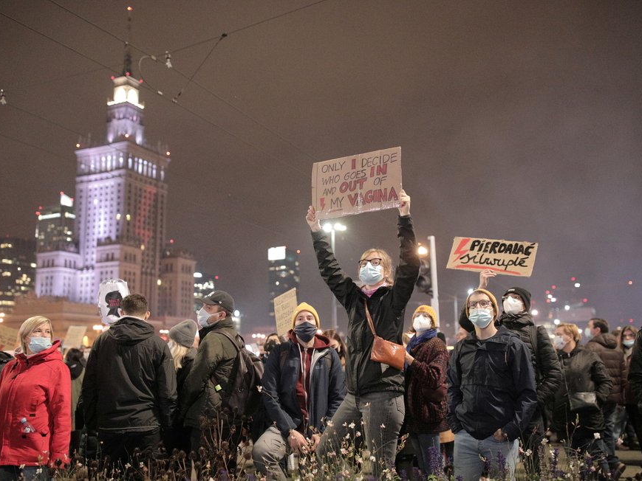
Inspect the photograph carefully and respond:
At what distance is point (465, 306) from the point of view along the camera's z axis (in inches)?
224

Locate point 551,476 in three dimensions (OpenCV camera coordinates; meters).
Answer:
(1.55, 1.59, 4.00)

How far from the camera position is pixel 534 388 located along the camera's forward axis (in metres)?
4.87

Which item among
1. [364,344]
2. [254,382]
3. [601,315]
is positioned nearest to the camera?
[364,344]

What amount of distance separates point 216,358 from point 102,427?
1.27 metres

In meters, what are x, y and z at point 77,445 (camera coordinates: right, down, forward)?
(-3.18, 2.67, 7.61)

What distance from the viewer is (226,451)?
473 cm

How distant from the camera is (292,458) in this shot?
5.44 m

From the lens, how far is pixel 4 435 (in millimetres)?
5356

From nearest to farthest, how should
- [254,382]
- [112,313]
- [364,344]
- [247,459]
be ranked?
[247,459], [364,344], [254,382], [112,313]

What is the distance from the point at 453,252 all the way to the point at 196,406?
218 inches

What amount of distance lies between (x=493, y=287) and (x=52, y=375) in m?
44.2

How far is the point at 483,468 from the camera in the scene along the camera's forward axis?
4.87m

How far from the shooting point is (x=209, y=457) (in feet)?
16.4

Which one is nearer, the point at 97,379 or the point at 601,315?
the point at 97,379

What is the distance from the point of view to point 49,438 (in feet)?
18.0

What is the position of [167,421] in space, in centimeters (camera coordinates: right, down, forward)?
(-152, 179, 580)

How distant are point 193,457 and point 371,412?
4.76 ft

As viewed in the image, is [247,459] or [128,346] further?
[128,346]

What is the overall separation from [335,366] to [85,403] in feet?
8.22

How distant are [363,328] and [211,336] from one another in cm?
192

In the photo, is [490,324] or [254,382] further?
[254,382]

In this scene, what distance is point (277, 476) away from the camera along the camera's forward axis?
16.8ft
